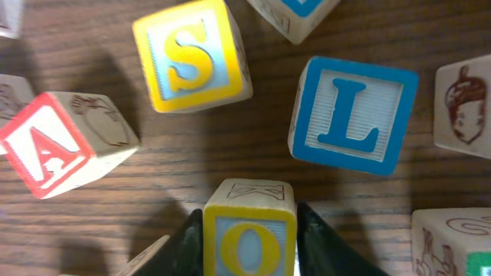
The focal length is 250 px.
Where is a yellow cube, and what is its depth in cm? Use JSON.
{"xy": [249, 221], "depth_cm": 7.8}
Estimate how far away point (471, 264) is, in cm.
7.1
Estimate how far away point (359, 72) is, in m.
0.07
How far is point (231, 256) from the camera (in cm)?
8.0
